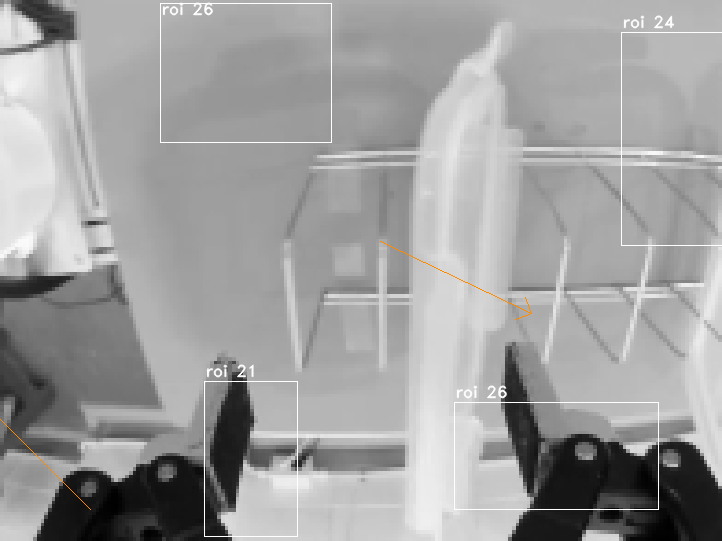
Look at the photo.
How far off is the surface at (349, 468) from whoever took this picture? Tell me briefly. Approximately 61.8 inches.
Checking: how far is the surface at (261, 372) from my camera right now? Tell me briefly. Somewhere near 14.2 inches.
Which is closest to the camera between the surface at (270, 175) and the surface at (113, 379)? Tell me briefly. The surface at (270, 175), I think.
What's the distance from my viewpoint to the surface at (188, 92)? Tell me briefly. 11.0 inches from the camera.
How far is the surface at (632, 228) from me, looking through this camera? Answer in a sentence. The camera is 11.6 inches from the surface at (632, 228).
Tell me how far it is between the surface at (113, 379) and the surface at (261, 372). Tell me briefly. Close to 58.0 inches.
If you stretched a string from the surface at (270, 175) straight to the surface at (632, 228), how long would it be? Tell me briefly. Roughly 8.7 inches.
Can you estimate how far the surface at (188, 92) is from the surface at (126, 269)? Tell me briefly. Somewhere around 5.0 inches.
